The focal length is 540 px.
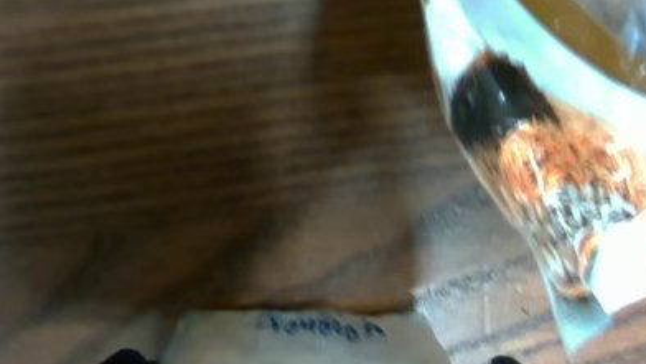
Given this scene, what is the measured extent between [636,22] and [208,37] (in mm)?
67

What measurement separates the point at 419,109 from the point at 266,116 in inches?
1.17

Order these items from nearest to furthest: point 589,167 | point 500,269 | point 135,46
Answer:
point 589,167
point 135,46
point 500,269

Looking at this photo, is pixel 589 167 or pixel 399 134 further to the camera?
pixel 399 134

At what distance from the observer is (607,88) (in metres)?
0.069

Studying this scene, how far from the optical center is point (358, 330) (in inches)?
4.02

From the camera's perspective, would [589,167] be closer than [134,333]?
Yes

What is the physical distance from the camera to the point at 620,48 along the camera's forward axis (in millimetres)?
67

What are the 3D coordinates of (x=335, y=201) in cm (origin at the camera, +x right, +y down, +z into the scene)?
(0.2, 0.4, 10.8)

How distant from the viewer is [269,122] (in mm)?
102

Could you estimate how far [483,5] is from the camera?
68 millimetres

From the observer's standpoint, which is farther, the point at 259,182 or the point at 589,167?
the point at 259,182

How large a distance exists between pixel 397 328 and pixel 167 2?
0.075m

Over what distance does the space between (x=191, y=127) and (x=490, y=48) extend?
56 millimetres

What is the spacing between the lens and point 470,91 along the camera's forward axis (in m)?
0.076

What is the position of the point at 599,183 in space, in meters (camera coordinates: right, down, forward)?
(0.039, 0.000, 0.076)

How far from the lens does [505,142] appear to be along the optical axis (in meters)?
0.077

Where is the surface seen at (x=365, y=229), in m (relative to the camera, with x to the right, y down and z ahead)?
(0.009, 0.010, 0.110)

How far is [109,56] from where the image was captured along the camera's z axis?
0.096 meters

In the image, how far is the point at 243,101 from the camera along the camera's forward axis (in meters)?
0.100

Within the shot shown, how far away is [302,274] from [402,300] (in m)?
0.023

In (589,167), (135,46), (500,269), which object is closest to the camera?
(589,167)

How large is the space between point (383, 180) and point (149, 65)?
0.162 ft
